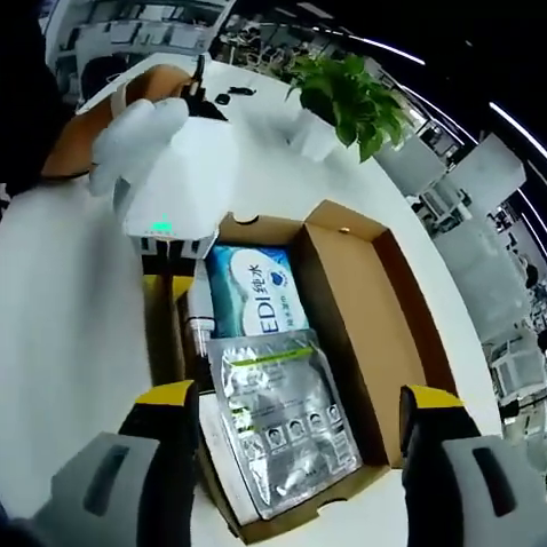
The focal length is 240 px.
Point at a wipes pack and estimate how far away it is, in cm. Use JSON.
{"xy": [255, 298], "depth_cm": 23.2}
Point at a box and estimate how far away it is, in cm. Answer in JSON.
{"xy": [362, 300], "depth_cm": 27.7}
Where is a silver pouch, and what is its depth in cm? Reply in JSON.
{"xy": [286, 422], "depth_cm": 17.8}
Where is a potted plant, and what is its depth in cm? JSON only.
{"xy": [349, 108], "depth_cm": 46.4}
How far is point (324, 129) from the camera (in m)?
0.536
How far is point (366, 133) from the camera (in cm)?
50.8
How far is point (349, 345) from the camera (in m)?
0.227
